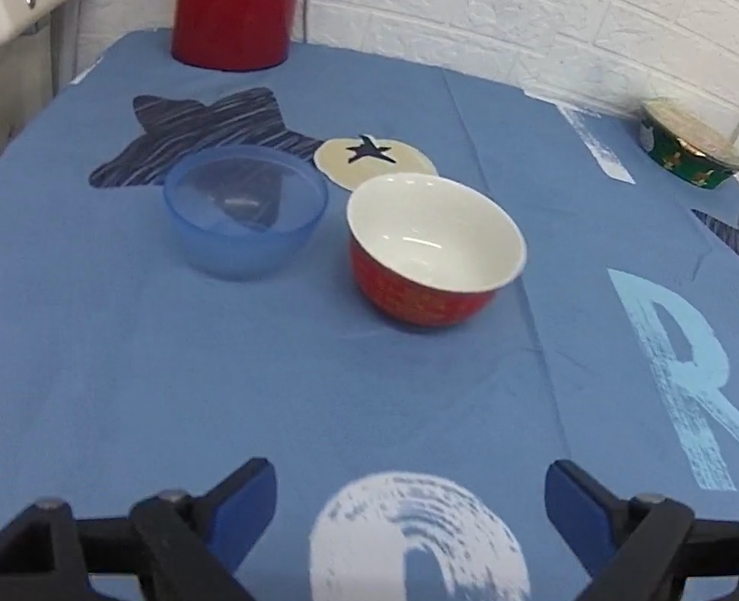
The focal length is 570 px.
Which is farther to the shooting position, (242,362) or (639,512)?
(242,362)

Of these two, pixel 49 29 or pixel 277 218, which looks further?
pixel 49 29

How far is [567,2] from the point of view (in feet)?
2.028

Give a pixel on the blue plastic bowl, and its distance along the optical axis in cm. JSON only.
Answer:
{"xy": [244, 210], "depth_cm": 37.9}

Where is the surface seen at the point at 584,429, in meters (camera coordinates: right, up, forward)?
(0.124, -0.074, 0.307)

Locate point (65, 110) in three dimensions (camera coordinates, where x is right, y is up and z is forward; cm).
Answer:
(-28.0, 17.4, 44.6)

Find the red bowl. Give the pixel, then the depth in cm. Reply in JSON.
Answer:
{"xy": [434, 261], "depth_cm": 37.1}

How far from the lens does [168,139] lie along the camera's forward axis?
0.436m

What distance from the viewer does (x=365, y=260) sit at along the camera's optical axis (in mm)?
302

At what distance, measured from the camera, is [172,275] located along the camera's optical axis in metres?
0.329

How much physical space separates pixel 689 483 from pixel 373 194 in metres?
0.263

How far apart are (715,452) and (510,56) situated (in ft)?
1.820

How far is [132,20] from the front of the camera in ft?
2.020

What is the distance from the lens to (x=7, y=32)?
0.404 meters

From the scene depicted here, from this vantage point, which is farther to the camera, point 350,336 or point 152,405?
point 350,336

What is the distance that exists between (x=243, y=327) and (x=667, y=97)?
702 millimetres

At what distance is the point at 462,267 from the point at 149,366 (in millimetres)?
203

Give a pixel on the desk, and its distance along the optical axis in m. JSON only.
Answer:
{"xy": [98, 374], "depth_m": 0.268}

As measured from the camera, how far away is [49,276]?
12.07 inches

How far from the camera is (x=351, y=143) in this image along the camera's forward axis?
48.4cm
